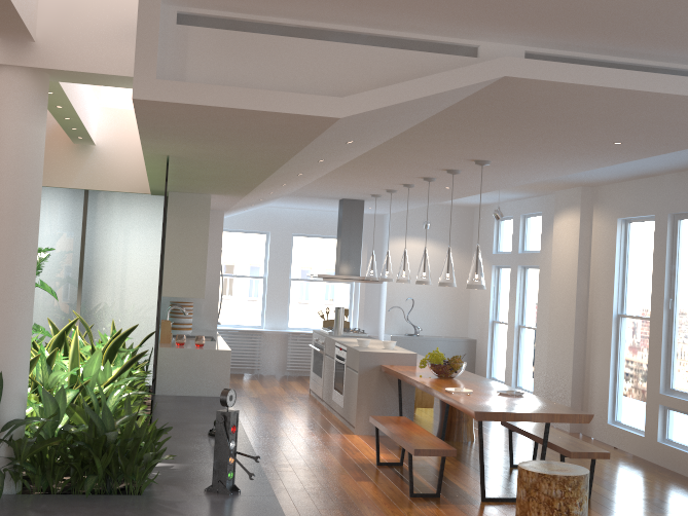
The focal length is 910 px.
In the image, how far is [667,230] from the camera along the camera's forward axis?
27.8 ft

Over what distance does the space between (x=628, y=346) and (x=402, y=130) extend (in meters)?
4.68

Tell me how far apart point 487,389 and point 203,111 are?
4417mm

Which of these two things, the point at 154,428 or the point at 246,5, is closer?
the point at 246,5

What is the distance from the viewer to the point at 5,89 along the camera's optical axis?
4.74 m

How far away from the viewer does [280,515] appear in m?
4.59

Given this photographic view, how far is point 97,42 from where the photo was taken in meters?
4.81

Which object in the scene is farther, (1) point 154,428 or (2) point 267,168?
(2) point 267,168

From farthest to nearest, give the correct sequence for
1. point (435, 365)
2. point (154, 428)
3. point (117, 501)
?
1. point (435, 365)
2. point (154, 428)
3. point (117, 501)

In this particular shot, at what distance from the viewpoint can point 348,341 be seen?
10.3 m

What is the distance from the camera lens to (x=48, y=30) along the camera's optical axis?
477 cm

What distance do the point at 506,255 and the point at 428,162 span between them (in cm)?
542

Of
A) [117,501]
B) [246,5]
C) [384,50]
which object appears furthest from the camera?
[117,501]

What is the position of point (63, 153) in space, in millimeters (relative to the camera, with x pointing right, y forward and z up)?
(-2731, 8902, 1017)

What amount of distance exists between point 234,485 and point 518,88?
2.60 meters

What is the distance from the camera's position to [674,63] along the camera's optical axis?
4.37m

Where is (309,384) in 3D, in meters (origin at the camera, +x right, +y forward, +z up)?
(-0.49, 12.86, -1.78)

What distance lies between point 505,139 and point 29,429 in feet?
11.1

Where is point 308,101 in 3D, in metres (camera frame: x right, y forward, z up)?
(-0.15, 3.90, 0.67)

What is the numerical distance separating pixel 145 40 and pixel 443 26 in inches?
50.4

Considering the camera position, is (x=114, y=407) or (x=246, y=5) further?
(x=114, y=407)

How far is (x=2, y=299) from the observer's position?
4.74 meters

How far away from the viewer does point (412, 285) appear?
13689 millimetres
